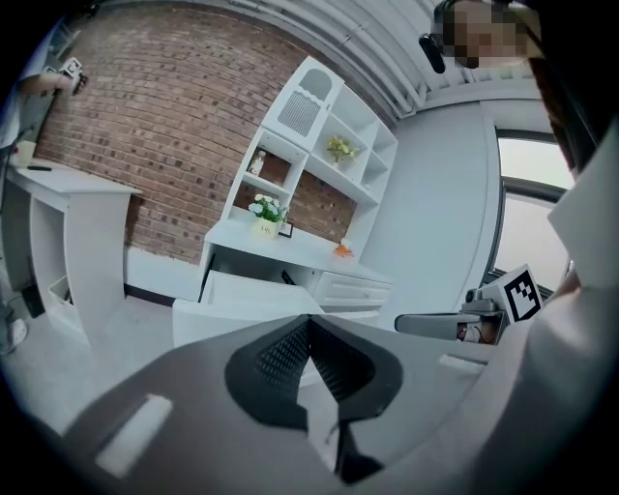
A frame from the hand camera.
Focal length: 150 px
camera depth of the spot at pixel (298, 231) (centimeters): 110.0
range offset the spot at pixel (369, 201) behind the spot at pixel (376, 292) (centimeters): 38.6
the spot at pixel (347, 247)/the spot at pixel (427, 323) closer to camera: spot at pixel (427, 323)
